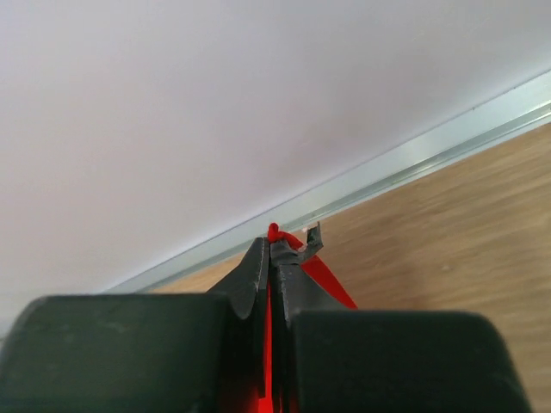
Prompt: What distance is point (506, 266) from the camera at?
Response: 21.1 cm.

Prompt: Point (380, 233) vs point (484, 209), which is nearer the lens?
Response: Point (484, 209).

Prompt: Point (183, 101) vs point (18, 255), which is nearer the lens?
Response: Point (183, 101).

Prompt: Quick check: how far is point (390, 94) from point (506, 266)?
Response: 13.4 cm.

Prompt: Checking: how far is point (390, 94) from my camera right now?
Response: 22.9 cm.

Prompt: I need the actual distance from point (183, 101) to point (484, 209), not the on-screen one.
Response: 21.0 cm.

